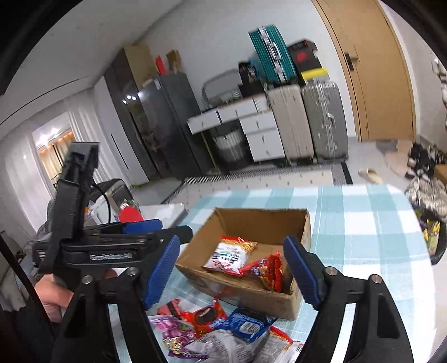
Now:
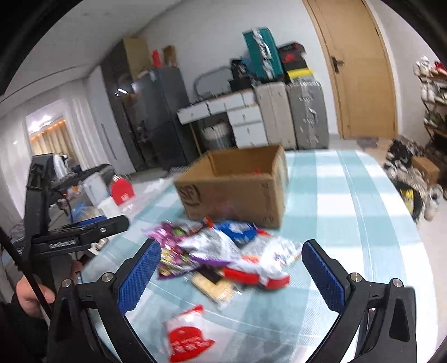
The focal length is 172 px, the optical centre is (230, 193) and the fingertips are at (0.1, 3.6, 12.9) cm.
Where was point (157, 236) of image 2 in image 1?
[164, 326]
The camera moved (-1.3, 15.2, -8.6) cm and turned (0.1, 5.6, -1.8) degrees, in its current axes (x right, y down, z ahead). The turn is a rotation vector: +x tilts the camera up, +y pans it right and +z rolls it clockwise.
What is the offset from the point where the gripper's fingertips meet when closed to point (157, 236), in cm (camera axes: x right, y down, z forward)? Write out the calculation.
In image 1: (164, 326)
Lens distortion: too large to triangulate
Estimated depth ≈ 28.5 cm
Right of the camera ≈ -13.1 cm
Down from the camera ≈ 7.9 cm
Offset = (right, down, depth) - fingertips = (-13.1, 7.9, 28.5) - (0.1, 3.6, 12.9) = (-13.2, 4.3, 15.6) cm
If I closed now, would that point be between the fingertips? no
